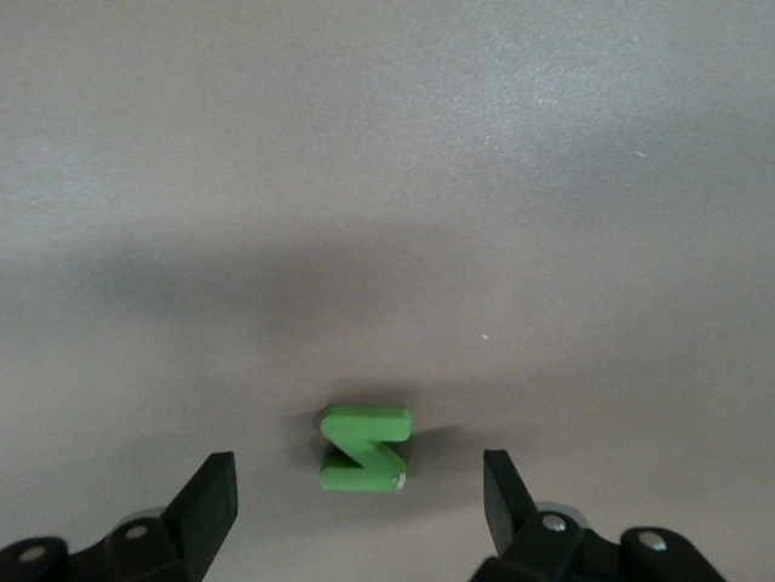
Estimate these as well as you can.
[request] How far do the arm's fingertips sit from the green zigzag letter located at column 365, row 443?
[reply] 0.3 in from the fingertips.
